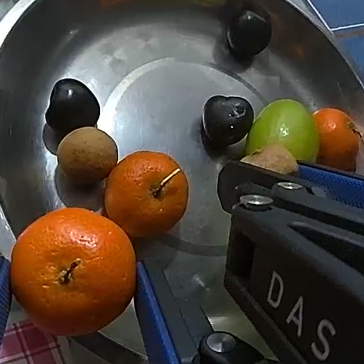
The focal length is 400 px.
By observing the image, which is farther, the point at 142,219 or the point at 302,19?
the point at 302,19

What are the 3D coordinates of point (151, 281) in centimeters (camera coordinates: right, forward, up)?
(-0.7, 10.3, -2.6)

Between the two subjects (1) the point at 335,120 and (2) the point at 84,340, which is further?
(1) the point at 335,120

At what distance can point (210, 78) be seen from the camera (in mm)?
232

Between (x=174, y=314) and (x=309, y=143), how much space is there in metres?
0.133

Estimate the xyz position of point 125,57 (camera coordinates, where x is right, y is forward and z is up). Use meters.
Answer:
(-0.030, 0.215, 0.070)

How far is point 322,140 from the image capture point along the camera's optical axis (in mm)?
212

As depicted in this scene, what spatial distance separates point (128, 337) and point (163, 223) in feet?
0.161

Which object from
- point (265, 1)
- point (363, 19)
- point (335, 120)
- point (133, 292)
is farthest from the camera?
point (363, 19)

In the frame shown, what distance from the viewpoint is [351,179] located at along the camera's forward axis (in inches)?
5.19

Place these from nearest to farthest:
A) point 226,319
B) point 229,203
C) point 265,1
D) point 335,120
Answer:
1. point 229,203
2. point 226,319
3. point 335,120
4. point 265,1

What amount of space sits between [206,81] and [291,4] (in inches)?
3.25

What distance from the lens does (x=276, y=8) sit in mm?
239

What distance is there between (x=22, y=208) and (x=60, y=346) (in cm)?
6.3

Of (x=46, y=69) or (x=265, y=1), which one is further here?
(x=265, y=1)

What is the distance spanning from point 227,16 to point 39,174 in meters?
0.159

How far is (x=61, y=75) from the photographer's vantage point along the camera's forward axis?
194 millimetres

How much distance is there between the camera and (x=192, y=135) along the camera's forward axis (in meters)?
0.214

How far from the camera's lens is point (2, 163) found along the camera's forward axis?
15.0 cm

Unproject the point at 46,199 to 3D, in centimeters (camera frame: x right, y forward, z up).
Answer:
(-6.0, 17.0, -0.8)

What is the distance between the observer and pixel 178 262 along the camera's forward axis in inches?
7.36

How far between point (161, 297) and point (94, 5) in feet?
0.560

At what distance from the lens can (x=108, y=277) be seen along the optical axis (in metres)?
0.104
